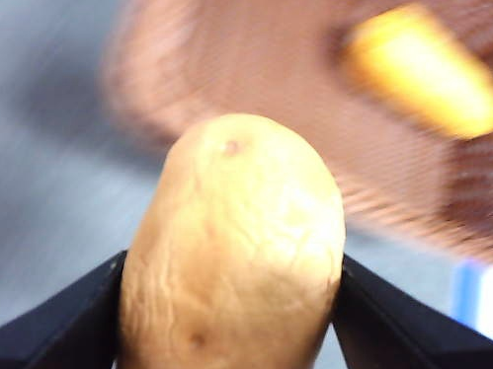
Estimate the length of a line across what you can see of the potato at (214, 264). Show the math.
Real size ≈ 5.0 cm
Endpoints: (127, 257), (339, 275)
Size in pixels = √((339 − 127)² + (275 − 257)²) = 213 px
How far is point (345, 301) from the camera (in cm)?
11.2
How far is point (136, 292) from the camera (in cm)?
10.0
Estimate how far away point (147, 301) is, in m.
0.10
